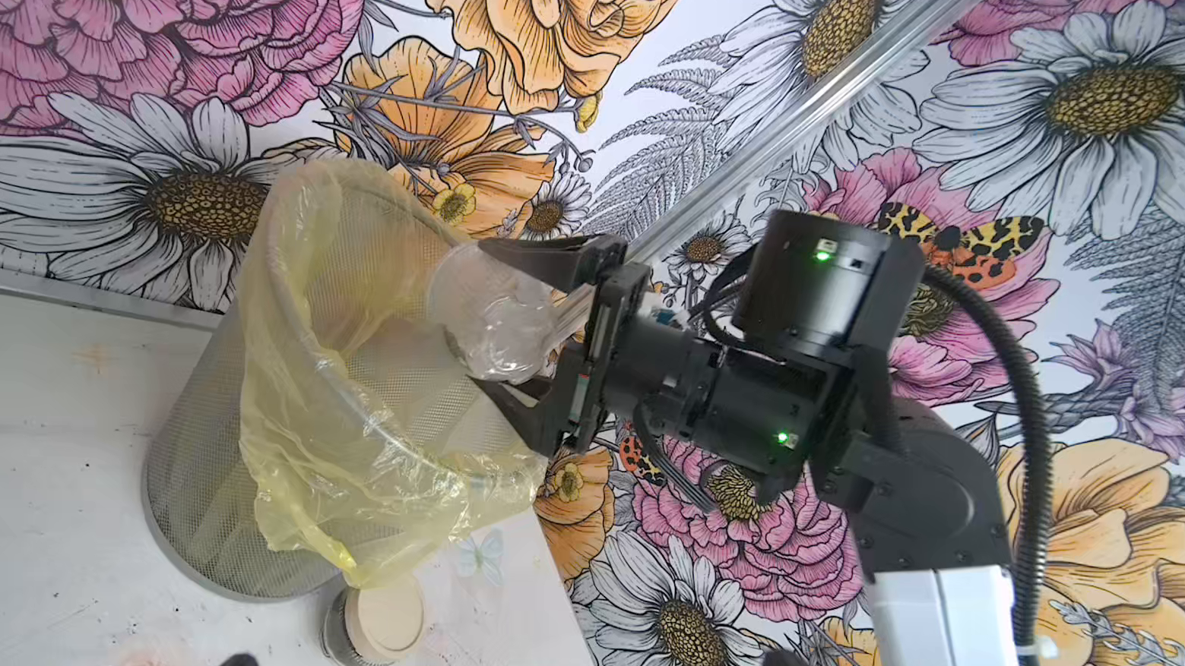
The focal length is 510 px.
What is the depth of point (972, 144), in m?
0.619
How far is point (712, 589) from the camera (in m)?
0.742
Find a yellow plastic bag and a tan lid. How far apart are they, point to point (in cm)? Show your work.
Yellow plastic bag: pixel (389, 459), depth ≈ 27.9 cm
Tan lid: pixel (384, 610), depth ≈ 45.8 cm
Gap in the image plane ≈ 15.6 cm
Depth gap = 45.8 - 27.9 = 17.9 cm
Total distance = sqrt(gap in the image plane^2 + depth gap^2) = sqrt(15.6^2 + 17.9^2) = 23.7 cm
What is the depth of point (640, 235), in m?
0.830
